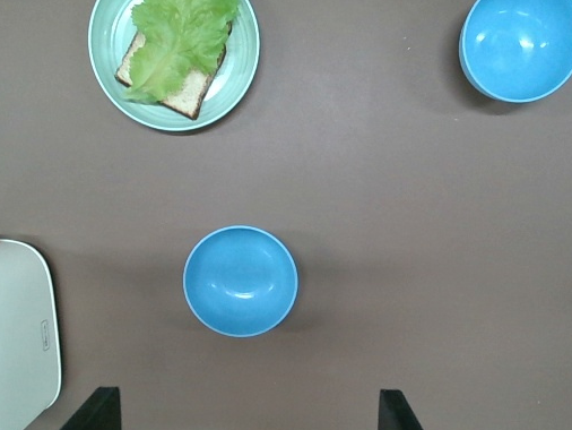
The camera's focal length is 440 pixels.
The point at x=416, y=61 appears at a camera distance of 21 inches.
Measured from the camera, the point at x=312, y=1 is 21 inches away.
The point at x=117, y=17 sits 20 inches from the camera.
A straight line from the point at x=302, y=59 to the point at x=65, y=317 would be 18 inches long.
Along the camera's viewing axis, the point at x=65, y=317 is 22 inches out.
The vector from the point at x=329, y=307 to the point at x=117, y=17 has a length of 17 inches.
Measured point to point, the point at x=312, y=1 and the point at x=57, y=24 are 12 inches apart.
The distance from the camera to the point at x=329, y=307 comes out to 22 inches.
